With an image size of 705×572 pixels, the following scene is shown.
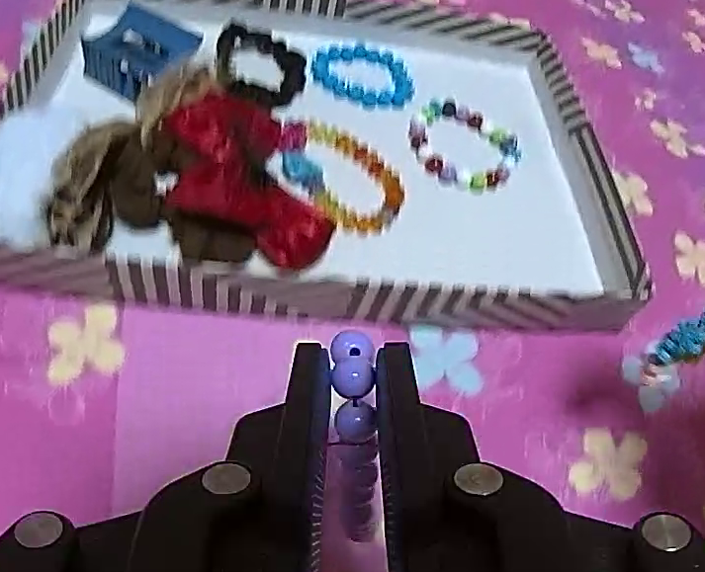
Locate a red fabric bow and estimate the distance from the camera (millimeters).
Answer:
(237, 175), 269 millimeters

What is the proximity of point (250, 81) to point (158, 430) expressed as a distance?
204 millimetres

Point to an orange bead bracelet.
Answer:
[356, 180]

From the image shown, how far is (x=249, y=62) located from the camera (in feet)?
1.201

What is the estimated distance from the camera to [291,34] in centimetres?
38.8

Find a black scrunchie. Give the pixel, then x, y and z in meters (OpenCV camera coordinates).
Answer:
[259,61], at (-0.060, -0.143, 0.369)

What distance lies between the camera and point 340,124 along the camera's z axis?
0.350 metres

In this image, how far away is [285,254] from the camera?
0.274 m

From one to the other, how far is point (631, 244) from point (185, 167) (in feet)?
0.761

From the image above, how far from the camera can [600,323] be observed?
0.290 metres

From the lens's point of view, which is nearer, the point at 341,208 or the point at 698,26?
the point at 341,208

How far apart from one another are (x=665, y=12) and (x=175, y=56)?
535 millimetres

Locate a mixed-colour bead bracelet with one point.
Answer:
(467, 145)

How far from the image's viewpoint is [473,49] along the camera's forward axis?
1.331 ft

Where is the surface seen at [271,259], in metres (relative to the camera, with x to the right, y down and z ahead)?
(-0.037, -0.012, 0.278)

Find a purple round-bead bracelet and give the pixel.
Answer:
(353, 412)

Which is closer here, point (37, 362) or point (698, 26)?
point (37, 362)

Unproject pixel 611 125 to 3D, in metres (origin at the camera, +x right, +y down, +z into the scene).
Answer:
(0.192, -0.114, 0.409)

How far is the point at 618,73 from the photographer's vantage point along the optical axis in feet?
1.491

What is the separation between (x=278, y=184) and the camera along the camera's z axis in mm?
286

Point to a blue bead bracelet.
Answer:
[363,76]

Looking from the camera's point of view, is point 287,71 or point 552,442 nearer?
point 552,442

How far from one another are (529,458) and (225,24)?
1.074 ft
